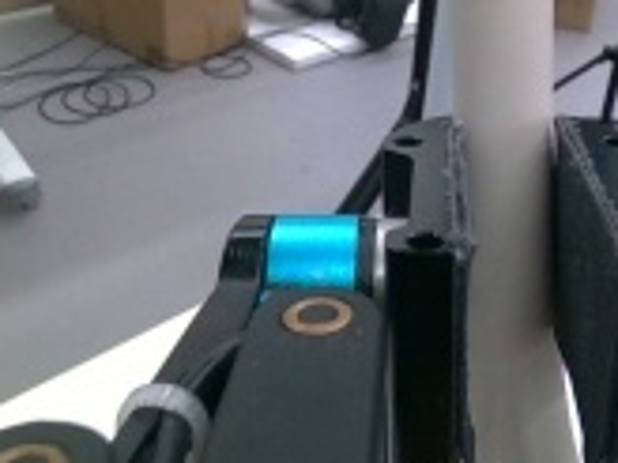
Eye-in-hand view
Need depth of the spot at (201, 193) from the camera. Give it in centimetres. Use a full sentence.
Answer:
The estimated depth of the spot at (201, 193) from the camera is 180.1 cm.
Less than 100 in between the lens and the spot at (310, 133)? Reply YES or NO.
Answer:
YES
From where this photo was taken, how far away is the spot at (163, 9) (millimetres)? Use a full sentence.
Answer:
Along the camera's viewing axis, the spot at (163, 9) is 2177 mm out.
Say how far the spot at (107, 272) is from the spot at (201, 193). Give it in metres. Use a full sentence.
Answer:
Measured point to point, the spot at (107, 272) and the spot at (201, 193) are 0.304 m apart.
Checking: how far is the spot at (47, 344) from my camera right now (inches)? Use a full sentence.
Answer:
In camera coordinates, the spot at (47, 344) has a depth of 56.3 in.
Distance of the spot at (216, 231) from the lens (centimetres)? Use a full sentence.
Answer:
The camera is separated from the spot at (216, 231) by 168.4 cm.
